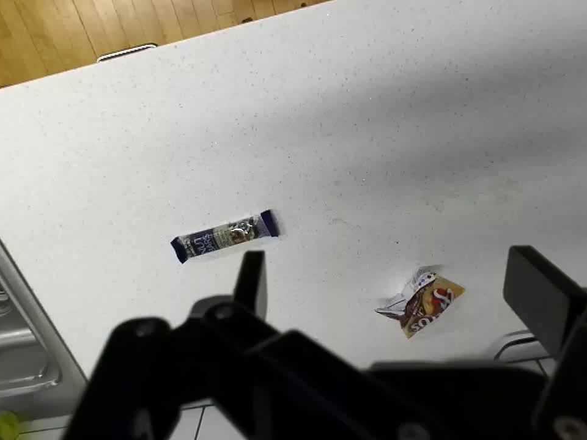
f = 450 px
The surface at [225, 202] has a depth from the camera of 65.9 centimetres.
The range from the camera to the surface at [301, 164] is 62.5 centimetres.
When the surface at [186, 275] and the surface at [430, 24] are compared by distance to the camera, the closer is the surface at [430, 24].
